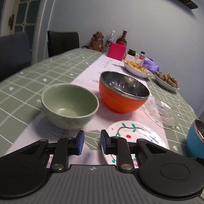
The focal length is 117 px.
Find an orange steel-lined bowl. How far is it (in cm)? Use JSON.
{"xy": [122, 92], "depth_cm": 22.3}
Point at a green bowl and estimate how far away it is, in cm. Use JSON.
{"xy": [69, 105], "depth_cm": 23.3}
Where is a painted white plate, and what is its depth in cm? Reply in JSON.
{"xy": [132, 134], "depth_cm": 22.6}
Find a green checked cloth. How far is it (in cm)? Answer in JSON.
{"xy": [21, 87], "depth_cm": 26.6}
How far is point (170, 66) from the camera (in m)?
0.936
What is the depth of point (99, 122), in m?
0.240
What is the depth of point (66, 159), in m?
0.068
